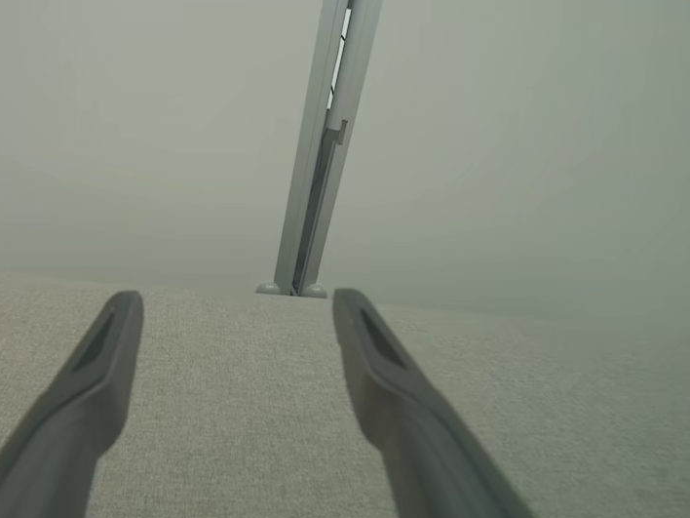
does the spot at pixel (686, 6) exceed 300 mm in distance from the camera
A. Yes
B. No
A
How much is the distance from the spot at pixel (458, 390) to the spot at pixel (156, 396)?
A. 617 mm
B. 213 mm
C. 363 mm
D. 1050 mm
B
Under 570 mm from the camera, the spot at pixel (126, 459)?
A. Yes
B. No
A
In three-dimensional space, how far apart are the spot at pixel (126, 459) and the spot at pixel (330, 132)?
A. 548 mm
B. 771 mm
C. 1083 mm
D. 1523 mm
A
In the actual world, the spot at pixel (587, 90) is how far from the spot at pixel (686, 6)?
A. 160 mm
B. 79 mm
A
